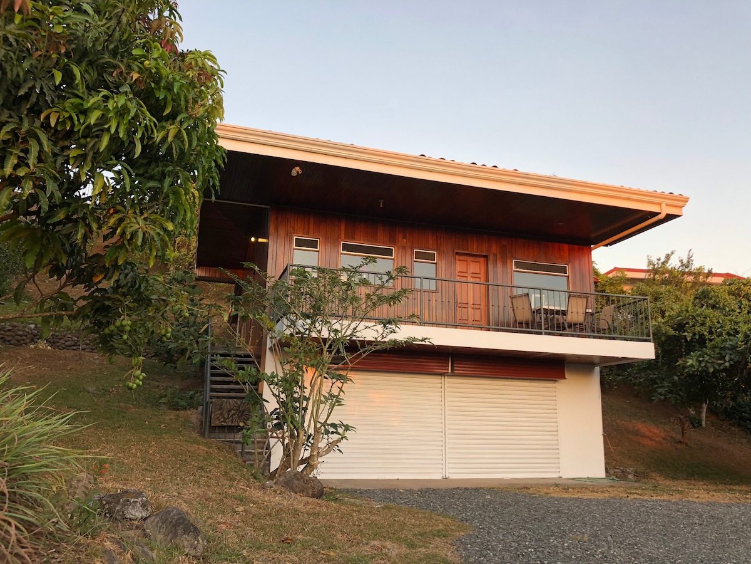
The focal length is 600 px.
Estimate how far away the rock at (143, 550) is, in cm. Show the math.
Edge pixels: (132, 542), (154, 563)
Real size: about 19.4 cm
Size in pixels = sqrt((154 - 132)^2 + (563 - 542)^2) = 30 px
Depth = focal length * real size / size in pixels = 600 * 19.4 / 30 = 388.0 cm
